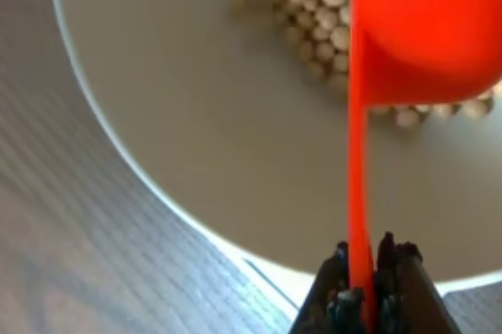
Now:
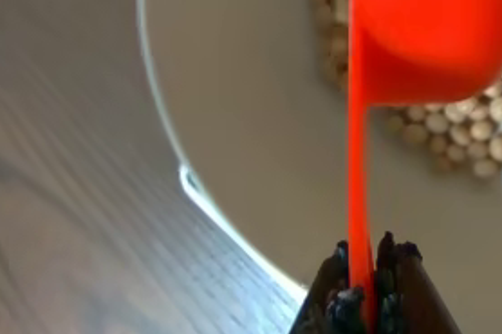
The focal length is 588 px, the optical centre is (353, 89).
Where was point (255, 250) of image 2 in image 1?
[167, 195]
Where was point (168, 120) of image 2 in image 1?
[79, 64]
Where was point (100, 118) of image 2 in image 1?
[34, 80]
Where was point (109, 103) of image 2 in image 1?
[43, 65]
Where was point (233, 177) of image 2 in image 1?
[148, 124]
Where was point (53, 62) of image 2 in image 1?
out of view
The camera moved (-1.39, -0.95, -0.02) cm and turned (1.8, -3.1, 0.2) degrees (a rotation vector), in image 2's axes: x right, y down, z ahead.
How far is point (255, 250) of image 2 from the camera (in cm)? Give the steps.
Match in image 1: (167, 195)
Lens distortion: small
Corrected for the turn = (167, 195) rotated by (-1.8, 3.1, -0.2) degrees = (201, 213)
Disparity in x = 201 - 255 = -54 px
Pixels from centre = 201 - 353 = -152 px
Depth = (focal length × move right - pixels from centre × move ahead) / disparity = (588 × (-1.39) - (-152) × (-0.02)) / (-54) = (-817.32 - 3.04) / (-54) = -820.36 / (-54) = 15.2 cm
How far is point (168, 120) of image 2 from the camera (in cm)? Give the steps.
Match in image 1: (79, 64)
Lens distortion: small
Corrected for the turn = (79, 64) rotated by (-1.8, 3.1, -0.2) degrees = (117, 84)
Disparity in x = 117 - 168 = -51 px
Pixels from centre = 117 - 353 = -236 px
Depth = (focal length × move right - pixels from centre × move ahead) / disparity = (588 × (-1.39) - (-236) × (-0.02)) / (-51) = (-817.32 - 4.72) / (-51) = -822.04 / (-51) = 16.1 cm
